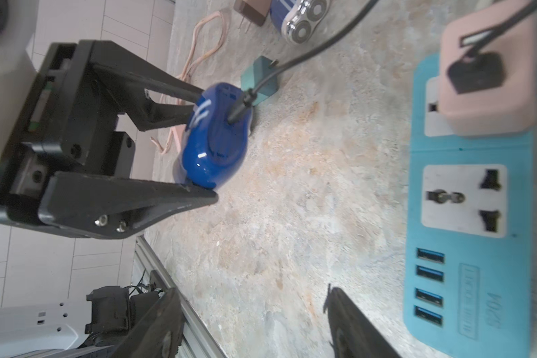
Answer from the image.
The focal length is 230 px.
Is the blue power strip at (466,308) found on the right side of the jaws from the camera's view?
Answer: yes
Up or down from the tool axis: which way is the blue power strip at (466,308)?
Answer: down
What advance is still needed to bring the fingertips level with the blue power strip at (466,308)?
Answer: 1.3 cm
